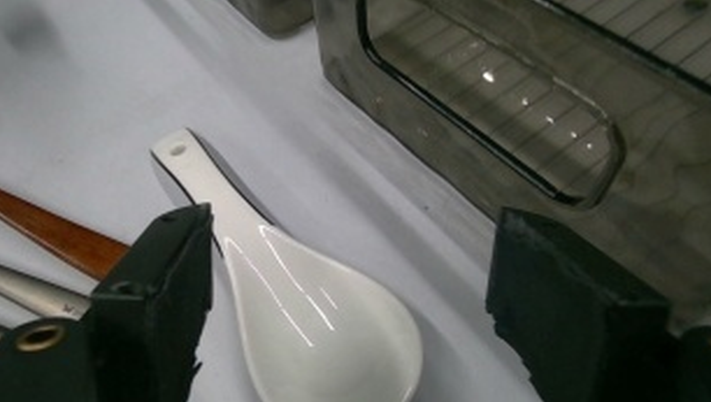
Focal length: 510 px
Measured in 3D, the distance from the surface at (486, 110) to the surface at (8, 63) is 22.3 centimeters.
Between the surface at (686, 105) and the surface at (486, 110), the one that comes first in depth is the surface at (686, 105).
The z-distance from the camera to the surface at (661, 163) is 10.0 centimeters.
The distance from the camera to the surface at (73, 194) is 18.1 centimeters.
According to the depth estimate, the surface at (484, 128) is 18.0 centimeters from the camera.
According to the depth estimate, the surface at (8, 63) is 23.0 centimeters from the camera.
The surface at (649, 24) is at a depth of 20.6 centimeters.
